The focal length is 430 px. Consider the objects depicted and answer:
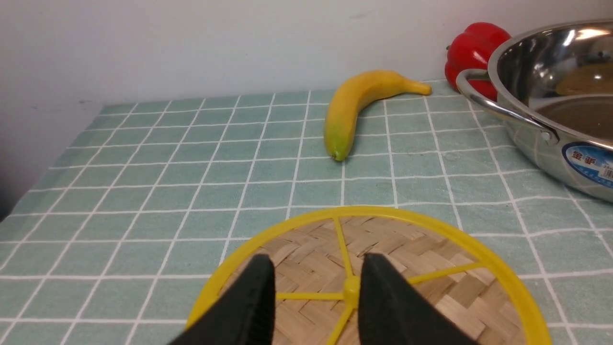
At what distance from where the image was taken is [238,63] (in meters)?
0.518

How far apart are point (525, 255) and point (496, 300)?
0.060 metres

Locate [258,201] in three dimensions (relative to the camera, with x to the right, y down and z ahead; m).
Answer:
(-0.043, 0.021, 0.372)

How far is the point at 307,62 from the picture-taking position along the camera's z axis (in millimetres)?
518

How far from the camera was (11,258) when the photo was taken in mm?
343

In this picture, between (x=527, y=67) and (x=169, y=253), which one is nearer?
(x=169, y=253)

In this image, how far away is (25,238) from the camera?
1.177ft

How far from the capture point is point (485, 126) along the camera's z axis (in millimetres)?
436

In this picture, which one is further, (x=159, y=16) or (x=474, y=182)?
(x=159, y=16)

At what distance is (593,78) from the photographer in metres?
0.442

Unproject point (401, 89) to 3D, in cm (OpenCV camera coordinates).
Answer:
(10.7, -10.1, 49.8)

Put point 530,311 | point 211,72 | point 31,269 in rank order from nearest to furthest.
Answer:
point 530,311, point 31,269, point 211,72

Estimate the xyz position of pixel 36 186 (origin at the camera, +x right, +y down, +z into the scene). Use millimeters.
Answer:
(-262, 8, 418)

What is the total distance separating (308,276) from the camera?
28.9cm

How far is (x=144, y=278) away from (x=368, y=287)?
9.98 inches

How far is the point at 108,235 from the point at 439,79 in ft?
1.318

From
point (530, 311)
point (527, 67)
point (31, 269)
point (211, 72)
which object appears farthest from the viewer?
point (211, 72)

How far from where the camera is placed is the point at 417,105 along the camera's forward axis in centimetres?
48.3

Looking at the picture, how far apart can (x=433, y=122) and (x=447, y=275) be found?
21.5cm

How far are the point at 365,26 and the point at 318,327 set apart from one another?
0.356 metres

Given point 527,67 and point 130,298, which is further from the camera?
point 527,67

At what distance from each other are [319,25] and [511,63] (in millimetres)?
207

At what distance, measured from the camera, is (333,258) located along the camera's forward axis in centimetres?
30.0
